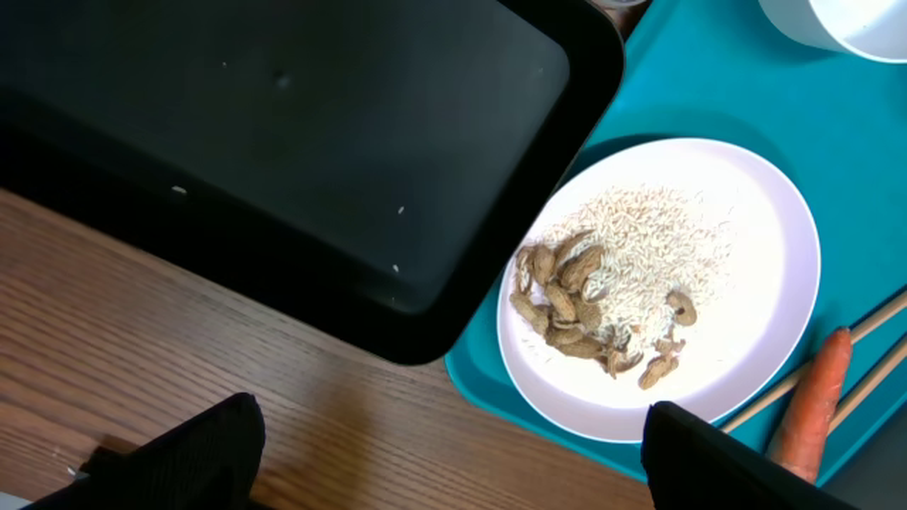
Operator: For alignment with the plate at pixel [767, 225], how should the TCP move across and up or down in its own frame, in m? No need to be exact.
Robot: 0.18m right; 0.03m down
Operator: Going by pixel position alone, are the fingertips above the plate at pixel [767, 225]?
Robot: no
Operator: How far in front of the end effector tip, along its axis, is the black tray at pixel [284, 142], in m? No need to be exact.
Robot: 0.16m
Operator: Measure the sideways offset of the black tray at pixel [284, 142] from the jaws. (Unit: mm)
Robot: 86mm left
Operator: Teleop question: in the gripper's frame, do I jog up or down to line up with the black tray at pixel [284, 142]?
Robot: up
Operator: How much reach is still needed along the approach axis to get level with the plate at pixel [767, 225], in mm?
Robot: 173mm
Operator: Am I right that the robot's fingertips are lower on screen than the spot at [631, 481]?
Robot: no
